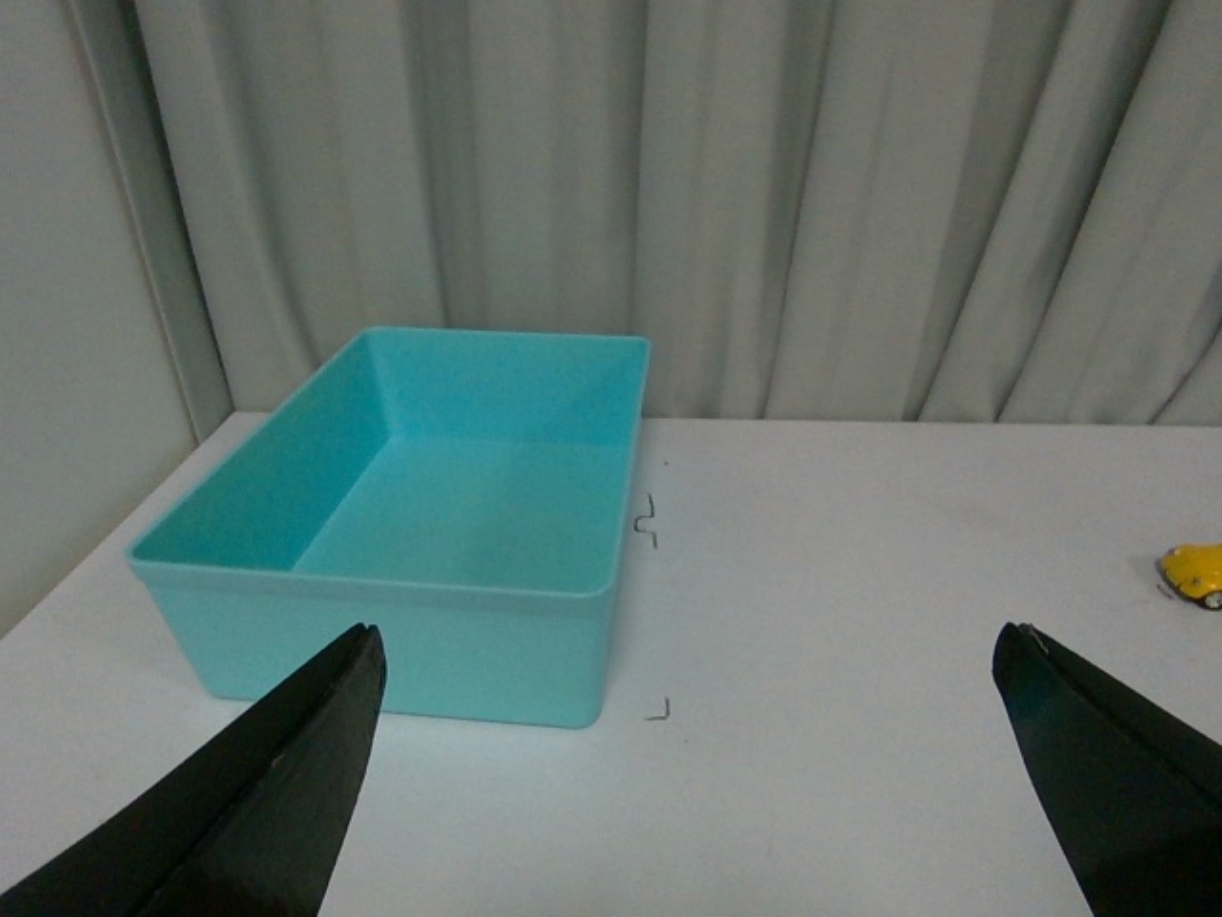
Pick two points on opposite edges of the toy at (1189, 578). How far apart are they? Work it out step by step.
Real size ≈ 3.8 cm
Edge pixels: (1189, 545), (1189, 600)
Size in pixels = 600 − 545 = 55 px
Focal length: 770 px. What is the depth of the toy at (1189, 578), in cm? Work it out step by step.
Depth = focal length × real size / size in pixels = 770 × 3.8 / 55 = 53.2 cm
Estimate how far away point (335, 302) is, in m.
0.618
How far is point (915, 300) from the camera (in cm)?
60.0
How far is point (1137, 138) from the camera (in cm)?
52.1
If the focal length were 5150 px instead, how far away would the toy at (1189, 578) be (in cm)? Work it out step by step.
Depth = focal length × real size / size in pixels = 5150 × 3.8 / 55 = 355.8 cm
